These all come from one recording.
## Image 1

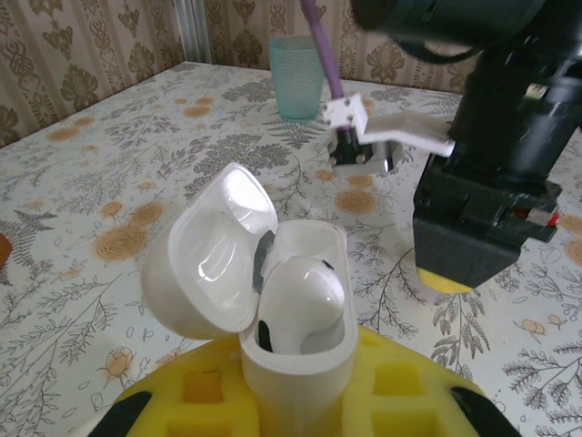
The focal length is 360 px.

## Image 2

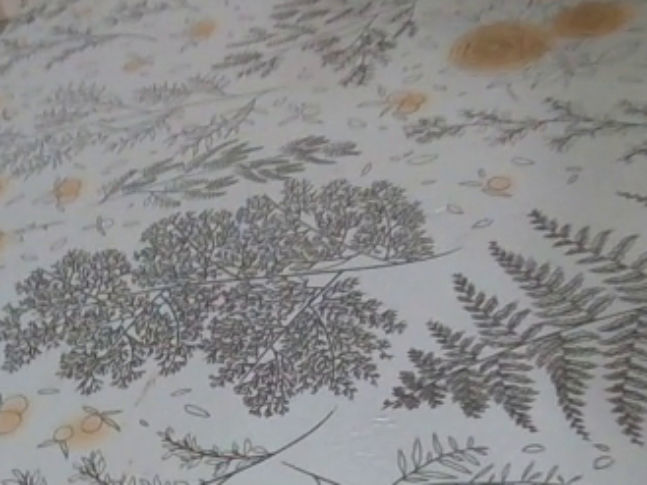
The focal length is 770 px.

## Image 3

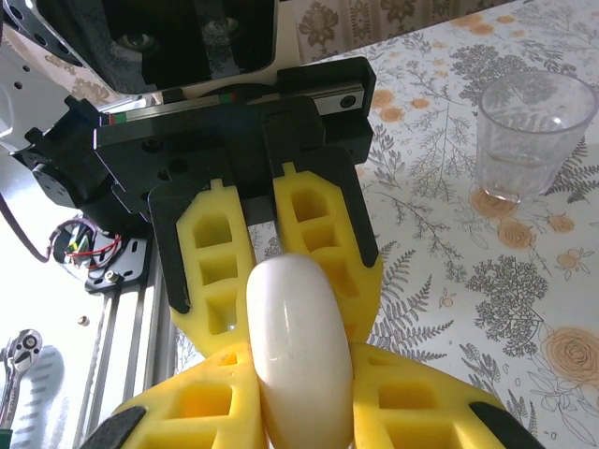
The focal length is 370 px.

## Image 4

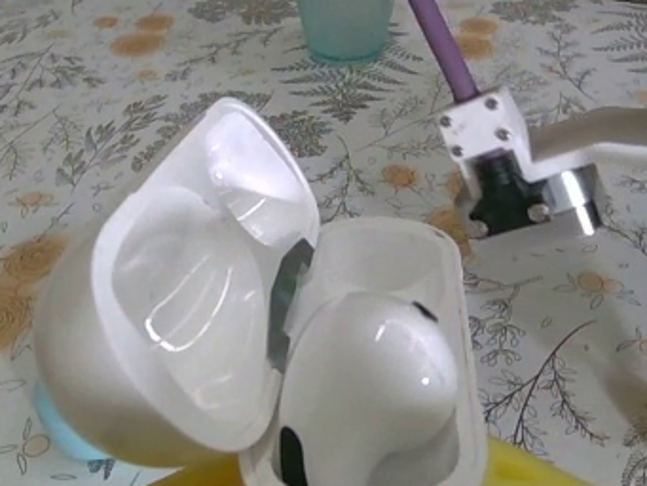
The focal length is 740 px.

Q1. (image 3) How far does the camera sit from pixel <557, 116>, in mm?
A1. 314 mm.

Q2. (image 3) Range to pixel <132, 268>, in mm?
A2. 389 mm.

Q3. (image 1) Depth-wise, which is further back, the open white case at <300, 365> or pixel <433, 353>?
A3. Pixel <433, 353>.

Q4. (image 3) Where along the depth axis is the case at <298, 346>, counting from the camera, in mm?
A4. 72 mm.

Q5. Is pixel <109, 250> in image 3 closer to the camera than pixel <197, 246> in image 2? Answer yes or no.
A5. No.

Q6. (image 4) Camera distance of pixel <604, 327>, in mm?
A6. 306 mm.

